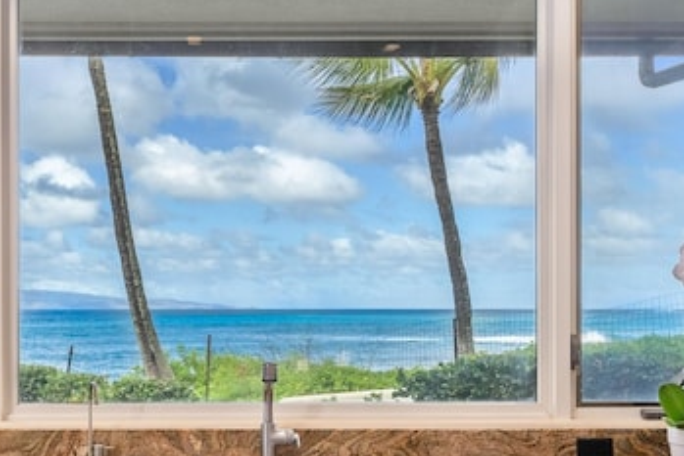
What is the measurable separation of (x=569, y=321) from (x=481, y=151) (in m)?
0.61

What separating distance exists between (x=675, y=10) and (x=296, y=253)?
1442mm

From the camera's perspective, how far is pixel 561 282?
9.08ft

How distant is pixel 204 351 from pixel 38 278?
583 mm

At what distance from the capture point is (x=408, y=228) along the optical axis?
279cm

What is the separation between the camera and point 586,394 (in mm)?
2780

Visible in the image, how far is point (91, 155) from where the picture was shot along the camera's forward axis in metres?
2.71

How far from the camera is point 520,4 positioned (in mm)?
2871

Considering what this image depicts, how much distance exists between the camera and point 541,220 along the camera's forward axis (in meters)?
2.80

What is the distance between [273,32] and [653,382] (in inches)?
64.8

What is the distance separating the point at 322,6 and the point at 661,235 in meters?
1.30

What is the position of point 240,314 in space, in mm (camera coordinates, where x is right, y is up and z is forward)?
(-329, -278, 2732)

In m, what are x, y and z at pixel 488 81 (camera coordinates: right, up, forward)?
(0.46, 0.47, 2.84)

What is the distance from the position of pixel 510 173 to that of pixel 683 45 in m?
0.69

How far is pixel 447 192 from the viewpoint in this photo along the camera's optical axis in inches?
111

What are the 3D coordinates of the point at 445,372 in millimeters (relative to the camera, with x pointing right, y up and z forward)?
(330, -467, 2771)

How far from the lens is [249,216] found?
9.04ft

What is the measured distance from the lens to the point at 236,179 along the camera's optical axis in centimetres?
275
